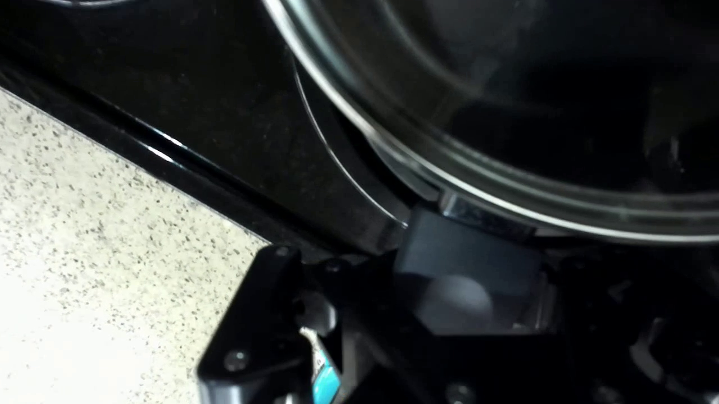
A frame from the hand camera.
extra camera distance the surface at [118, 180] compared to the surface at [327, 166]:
0.083 metres
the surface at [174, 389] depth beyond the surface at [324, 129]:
0.176 metres
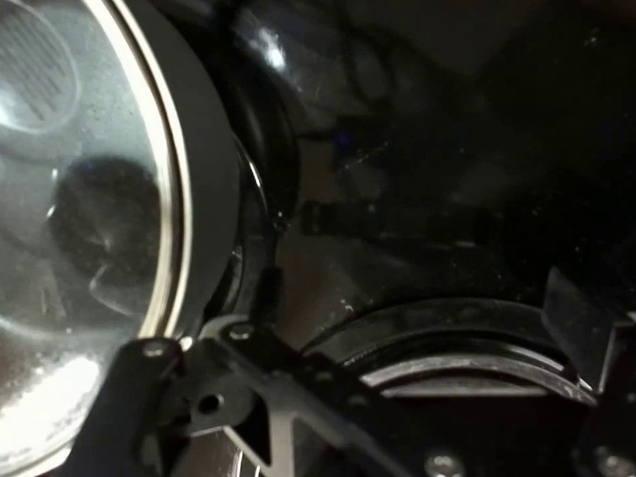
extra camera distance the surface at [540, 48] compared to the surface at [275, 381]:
0.111 metres
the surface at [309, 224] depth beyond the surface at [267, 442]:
0.130 metres
